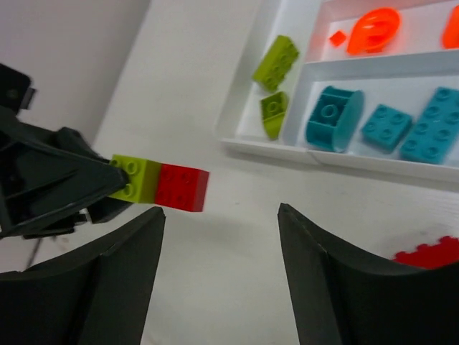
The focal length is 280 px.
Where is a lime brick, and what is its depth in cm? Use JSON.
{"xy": [142, 172], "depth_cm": 19.4}
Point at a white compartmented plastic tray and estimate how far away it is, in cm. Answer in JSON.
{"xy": [400, 77], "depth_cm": 27.6}
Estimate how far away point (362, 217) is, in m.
0.264
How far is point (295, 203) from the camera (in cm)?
30.9
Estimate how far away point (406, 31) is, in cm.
28.6
